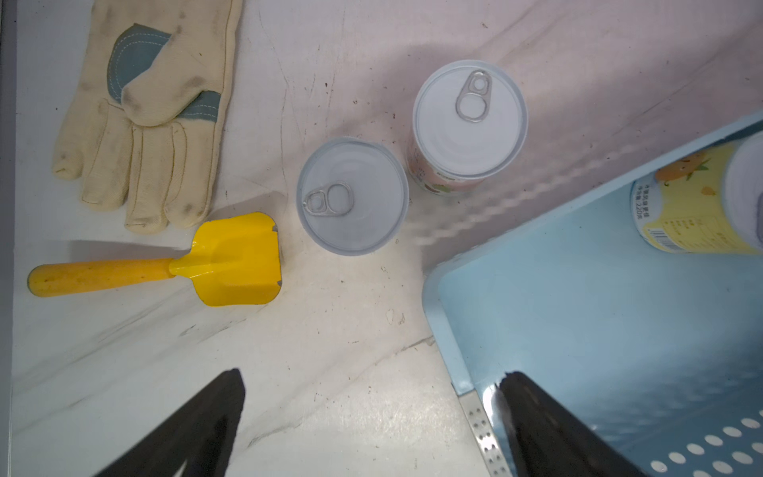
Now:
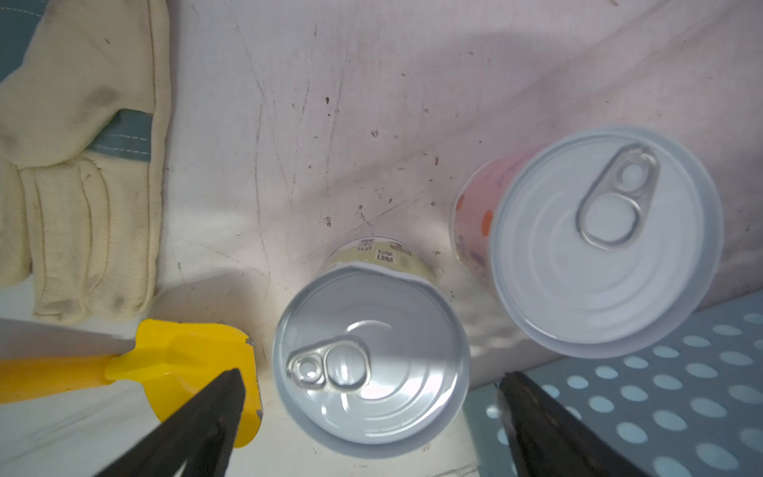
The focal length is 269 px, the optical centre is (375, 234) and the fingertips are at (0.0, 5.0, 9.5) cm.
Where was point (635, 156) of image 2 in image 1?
[478, 74]
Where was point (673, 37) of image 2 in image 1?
[521, 42]
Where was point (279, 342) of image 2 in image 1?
[300, 188]
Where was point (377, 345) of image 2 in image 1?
[357, 187]
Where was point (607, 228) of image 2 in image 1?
[472, 111]
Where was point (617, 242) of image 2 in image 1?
[478, 117]
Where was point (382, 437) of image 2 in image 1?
[363, 246]
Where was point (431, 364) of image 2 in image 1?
[389, 196]
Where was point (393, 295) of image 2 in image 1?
[364, 156]
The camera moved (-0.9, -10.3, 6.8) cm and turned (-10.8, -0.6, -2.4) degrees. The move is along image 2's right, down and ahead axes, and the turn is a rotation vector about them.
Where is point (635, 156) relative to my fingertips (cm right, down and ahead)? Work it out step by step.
Match in image 1: (478, 74)
Lens distortion: small, but non-square pixels can throw off triangulation
Estimated depth: about 8.8 cm
Right of the camera = (x - centre x) * depth / focal length = (635 - 375) * 8.8 / 269 = 8.5 cm
Down from the camera = (y - centre y) * depth / focal length = (156 - 234) * 8.8 / 269 = -2.6 cm
Offset = (right, down, depth) - fingertips = (8.5, -2.6, 8.8) - (0.0, 5.0, 9.5) = (8.5, -7.6, -0.7) cm
Between the fingers? no
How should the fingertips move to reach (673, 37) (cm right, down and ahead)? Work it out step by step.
Match in image 1: (521, 42)
Lens distortion: small
Corrected for the turn = (521, 42) rotated by (10.8, 0.6, 2.4) degrees = (561, -41)
Disparity in x = 561 - 673 = -112 px
Pixels from centre = 561 - 375 = 186 px
Depth = (focal length * move right - pixels from centre * move ahead) / disparity = (269 * (-0.9) - 186 * 6.8) / (-112) = (-242.1 - 1264.8) / (-112) = -1506.9 / (-112) = 13.5 cm
Right of the camera: about 15.1 cm
Down from the camera: about -9.4 cm
Offset = (right, down, depth) - fingertips = (15.1, -9.4, 13.5) - (0.0, 5.0, 9.5) = (15.1, -14.4, 4.0) cm
Between the fingers? no
